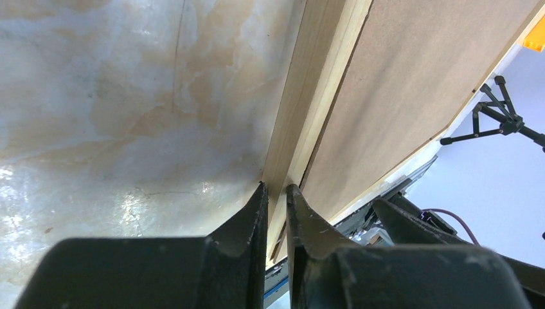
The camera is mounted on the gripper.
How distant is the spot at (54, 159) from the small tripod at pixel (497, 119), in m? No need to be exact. Approximately 0.66 metres
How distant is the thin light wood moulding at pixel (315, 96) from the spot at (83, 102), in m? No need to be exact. Approximately 0.08 metres
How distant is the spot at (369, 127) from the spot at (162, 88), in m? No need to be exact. Approximately 0.15 metres
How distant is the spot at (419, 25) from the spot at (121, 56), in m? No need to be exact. Approximately 0.15 metres
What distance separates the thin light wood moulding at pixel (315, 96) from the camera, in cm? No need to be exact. Approximately 11 centimetres
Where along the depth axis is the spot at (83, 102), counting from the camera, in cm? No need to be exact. Approximately 7 centimetres
